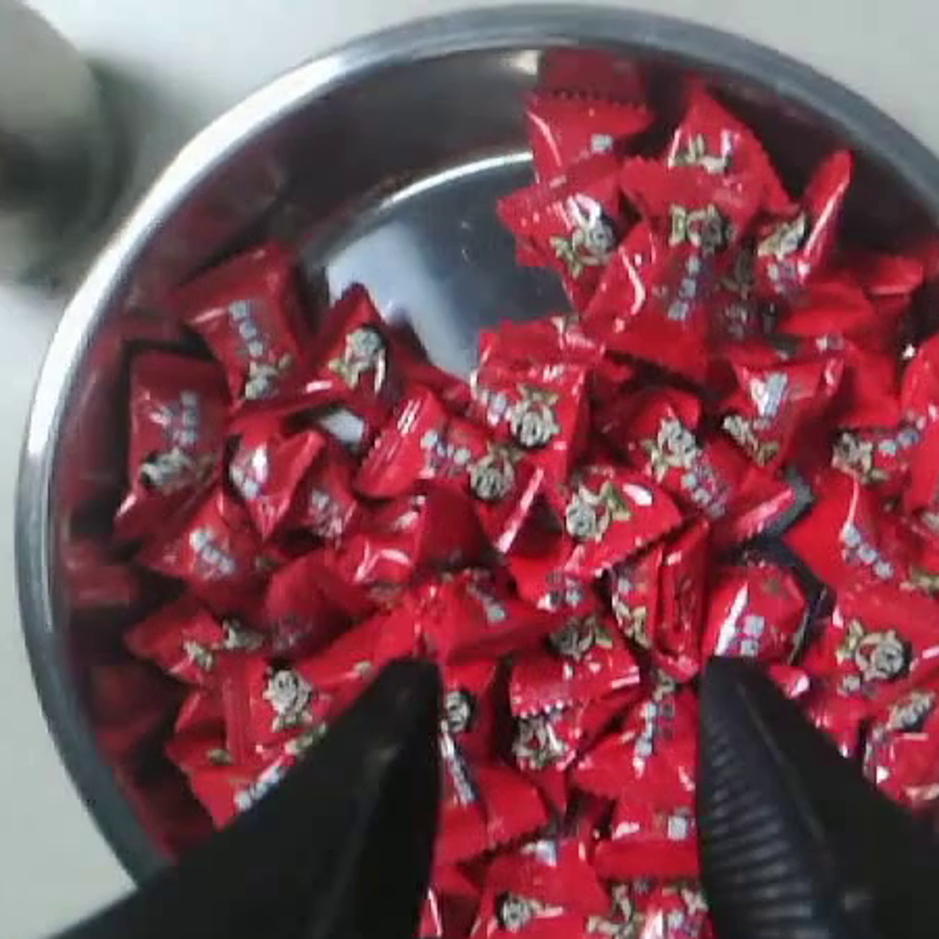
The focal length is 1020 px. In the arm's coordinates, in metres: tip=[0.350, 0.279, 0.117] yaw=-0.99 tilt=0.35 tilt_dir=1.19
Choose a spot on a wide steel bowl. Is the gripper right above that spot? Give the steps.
Wide steel bowl: pixel (377, 155)
Going straight down, the gripper lands at: (667, 568)
Offset right in the picture ≈ -0.072 m
Offset up in the picture ≈ 0.093 m
Picture right, in the arm's axes = (cos(yaw), sin(yaw)) = (cos(-0.99), sin(-0.99)) = (0.549, -0.836)
Picture up, in the arm's axes = (-sin(yaw), cos(yaw)) = (0.836, 0.549)
Move = offset right × picture right + offset up × picture up = -0.072 × (0.549, -0.836) + 0.093 × (0.836, 0.549) = (0.038, 0.111) m
Goal = tip + move = (0.350, 0.279) + (0.038, 0.111) = (0.388, 0.390) m
Length of the move = √(0.038² + 0.111²) = 0.117 m
Lined up (within 0.02 m)? 0.117 ≥ 0.02, so no
